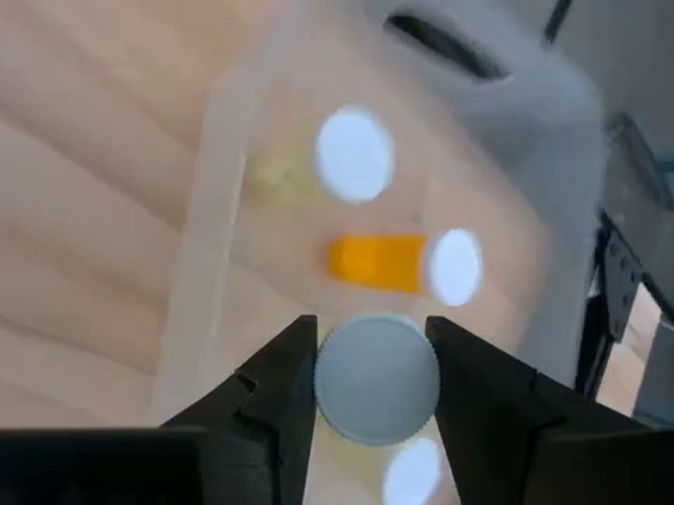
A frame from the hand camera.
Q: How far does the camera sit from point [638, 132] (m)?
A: 2.139 meters
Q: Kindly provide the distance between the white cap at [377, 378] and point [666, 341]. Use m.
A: 2.707 meters
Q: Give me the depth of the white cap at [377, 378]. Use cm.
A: 9.3 centimeters
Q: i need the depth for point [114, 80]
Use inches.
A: 6.1 inches
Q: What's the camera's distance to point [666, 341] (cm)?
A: 222.8 centimeters
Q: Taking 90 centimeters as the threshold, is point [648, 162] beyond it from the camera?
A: yes
